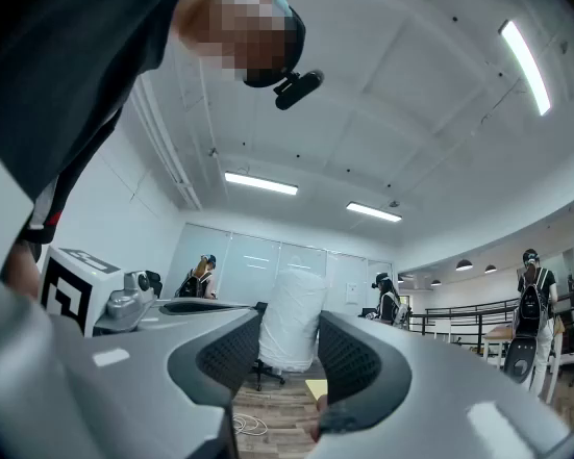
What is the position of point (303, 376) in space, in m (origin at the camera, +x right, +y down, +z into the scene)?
(0.236, 2.152, 1.780)

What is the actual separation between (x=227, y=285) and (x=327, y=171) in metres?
2.86

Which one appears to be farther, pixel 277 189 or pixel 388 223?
pixel 388 223

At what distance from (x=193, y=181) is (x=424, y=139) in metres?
4.62

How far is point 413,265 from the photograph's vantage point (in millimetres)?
3028

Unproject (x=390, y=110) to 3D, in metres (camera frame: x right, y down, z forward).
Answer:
(1.417, -1.663, 1.649)

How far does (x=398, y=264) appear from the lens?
3.49m

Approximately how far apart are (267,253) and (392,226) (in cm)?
350.8

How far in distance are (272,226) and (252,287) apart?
133.0cm

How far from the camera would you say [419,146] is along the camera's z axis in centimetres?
199.7

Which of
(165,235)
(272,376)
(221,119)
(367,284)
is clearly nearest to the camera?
(272,376)

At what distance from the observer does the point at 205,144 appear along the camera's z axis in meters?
2.59

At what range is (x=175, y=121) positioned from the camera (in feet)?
6.58

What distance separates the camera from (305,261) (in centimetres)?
315.6

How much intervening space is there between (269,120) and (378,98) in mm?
1620

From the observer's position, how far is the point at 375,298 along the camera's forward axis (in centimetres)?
306.6

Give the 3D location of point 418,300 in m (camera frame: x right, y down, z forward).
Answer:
(5.935, 3.175, 5.471)

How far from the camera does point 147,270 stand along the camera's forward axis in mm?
2242

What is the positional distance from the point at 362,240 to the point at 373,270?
29.63 inches

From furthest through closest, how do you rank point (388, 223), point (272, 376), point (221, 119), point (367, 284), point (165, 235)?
point (388, 223)
point (367, 284)
point (165, 235)
point (221, 119)
point (272, 376)

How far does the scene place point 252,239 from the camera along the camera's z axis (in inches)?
124.69

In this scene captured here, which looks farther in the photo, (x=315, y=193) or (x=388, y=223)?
(x=388, y=223)

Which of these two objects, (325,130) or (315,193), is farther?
(315,193)
